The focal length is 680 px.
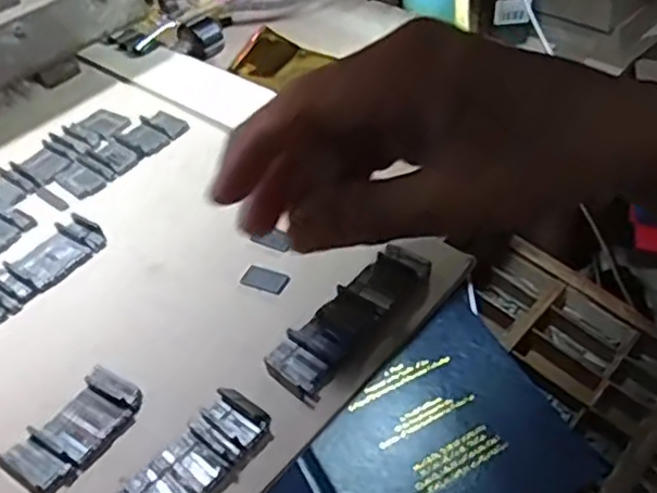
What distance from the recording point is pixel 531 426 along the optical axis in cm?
58.5

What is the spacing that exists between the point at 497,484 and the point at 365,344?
13.50 inches

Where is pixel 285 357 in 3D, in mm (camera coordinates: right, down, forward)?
(-17, 44, 274)

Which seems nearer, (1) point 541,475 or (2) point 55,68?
(2) point 55,68

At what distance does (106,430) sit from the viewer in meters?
0.261

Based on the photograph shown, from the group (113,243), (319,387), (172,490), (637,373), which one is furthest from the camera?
(637,373)

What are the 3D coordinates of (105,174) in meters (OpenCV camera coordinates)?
(-0.117, -0.038, 0.377)

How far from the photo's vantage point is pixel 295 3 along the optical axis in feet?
2.293

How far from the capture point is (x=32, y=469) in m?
0.253

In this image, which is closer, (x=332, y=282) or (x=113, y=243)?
(x=332, y=282)

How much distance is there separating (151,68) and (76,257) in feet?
0.587

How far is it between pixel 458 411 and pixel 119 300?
0.370 metres

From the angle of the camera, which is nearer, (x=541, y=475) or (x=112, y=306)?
(x=112, y=306)

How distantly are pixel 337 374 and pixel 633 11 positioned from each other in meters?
0.744

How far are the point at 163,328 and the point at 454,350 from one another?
1.291 feet

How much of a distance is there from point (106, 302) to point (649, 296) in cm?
65.7

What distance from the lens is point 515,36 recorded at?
86.5 cm

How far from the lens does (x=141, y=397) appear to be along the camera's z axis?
27.2cm

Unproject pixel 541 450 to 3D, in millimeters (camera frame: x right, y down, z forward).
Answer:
(184, 176, 574)

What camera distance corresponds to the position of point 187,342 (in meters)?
0.291

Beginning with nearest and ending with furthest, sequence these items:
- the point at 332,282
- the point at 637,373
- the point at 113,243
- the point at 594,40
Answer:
the point at 332,282
the point at 113,243
the point at 637,373
the point at 594,40

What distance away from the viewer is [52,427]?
0.867 feet

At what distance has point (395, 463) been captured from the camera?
56.2 cm
